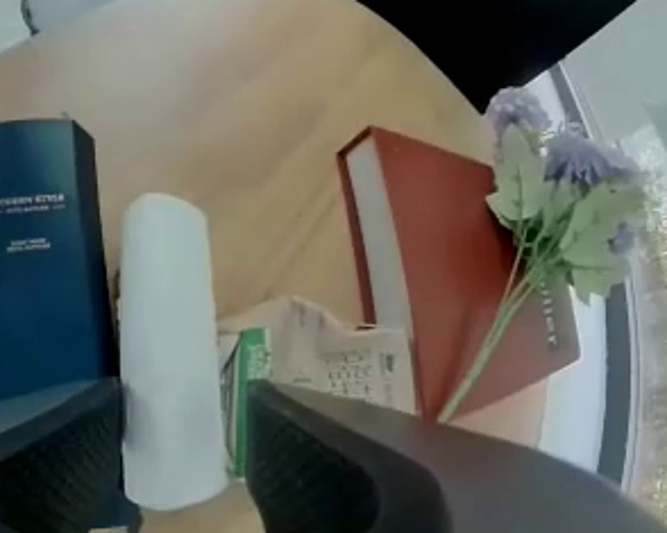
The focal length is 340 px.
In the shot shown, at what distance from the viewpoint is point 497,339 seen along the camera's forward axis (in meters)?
0.20

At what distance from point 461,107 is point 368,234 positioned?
0.878 ft

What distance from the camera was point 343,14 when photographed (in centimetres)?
31.4

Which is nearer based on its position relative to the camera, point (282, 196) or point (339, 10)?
point (282, 196)

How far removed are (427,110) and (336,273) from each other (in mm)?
221

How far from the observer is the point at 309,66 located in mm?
252

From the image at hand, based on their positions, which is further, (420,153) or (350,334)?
(420,153)

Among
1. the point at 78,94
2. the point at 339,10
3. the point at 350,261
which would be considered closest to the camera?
the point at 78,94

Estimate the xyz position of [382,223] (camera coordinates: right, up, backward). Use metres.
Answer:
(0.028, 0.024, -0.206)

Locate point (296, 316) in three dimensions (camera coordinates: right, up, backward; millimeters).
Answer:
(-17, -24, -167)

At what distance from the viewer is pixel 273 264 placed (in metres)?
0.18

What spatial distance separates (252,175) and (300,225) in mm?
40

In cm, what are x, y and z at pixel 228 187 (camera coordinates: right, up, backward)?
(-5.5, 4.3, -17.9)

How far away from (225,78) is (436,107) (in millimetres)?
235

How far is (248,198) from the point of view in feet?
0.61

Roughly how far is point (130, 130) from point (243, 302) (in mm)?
111

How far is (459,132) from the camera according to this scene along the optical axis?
1.184 ft

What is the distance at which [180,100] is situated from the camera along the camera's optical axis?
0.567 feet

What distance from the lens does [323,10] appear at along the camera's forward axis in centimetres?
29.6

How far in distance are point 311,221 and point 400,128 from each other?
0.473 feet

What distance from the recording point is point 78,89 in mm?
134

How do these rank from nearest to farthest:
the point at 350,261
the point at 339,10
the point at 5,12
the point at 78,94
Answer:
1. the point at 78,94
2. the point at 350,261
3. the point at 339,10
4. the point at 5,12

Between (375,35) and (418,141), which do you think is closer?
(418,141)
